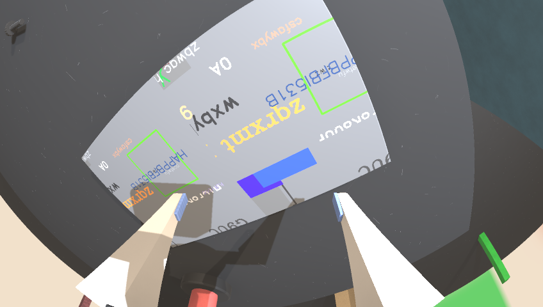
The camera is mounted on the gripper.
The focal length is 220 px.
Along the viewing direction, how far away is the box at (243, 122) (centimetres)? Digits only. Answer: 14.5
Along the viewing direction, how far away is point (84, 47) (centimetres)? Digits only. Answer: 13.3
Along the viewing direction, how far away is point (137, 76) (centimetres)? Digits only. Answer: 15.1
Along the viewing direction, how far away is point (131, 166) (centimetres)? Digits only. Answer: 16.9
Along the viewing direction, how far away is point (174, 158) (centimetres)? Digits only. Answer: 16.3
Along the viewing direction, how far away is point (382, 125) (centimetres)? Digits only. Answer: 16.9
